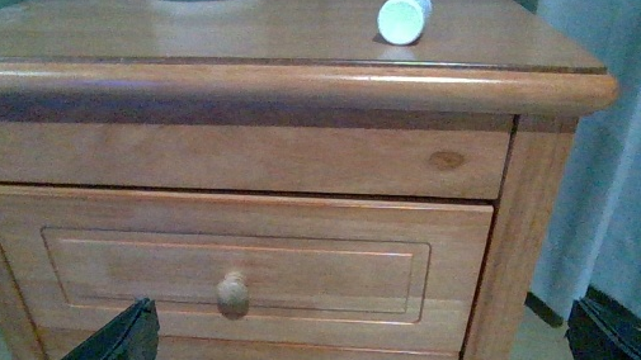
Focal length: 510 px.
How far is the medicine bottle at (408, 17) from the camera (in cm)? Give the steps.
Real span ≈ 3.0 cm
Edge pixels: (381, 7), (425, 24)
Apparent span = √((425 − 381)² + (24 − 7)²) = 47 px
Distance from the camera = focal length × real span ÷ apparent span = 510 × 3.0 ÷ 47 = 32.6 cm
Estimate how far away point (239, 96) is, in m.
0.31
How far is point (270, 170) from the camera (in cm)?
34.8
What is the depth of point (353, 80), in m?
0.30
